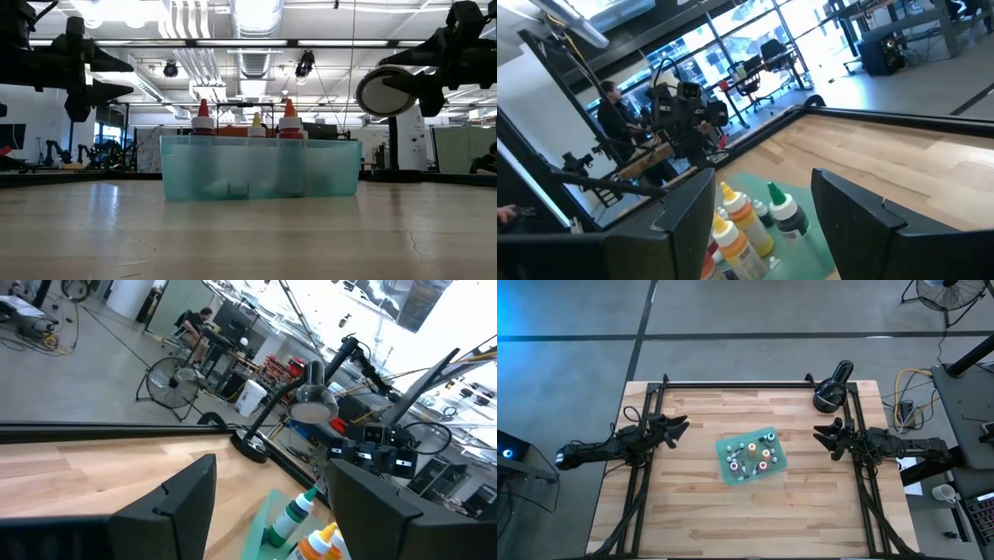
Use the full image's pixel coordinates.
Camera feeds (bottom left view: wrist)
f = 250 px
Tell me the along-axis distance from the gripper's tips to the green bottle located at (289, 515). -> 0.216 m
Which way should you move, and how far in each direction, so you point directly at the green bottle located at (289, 515)? -> Right: 0.048 m, down: 0.209 m
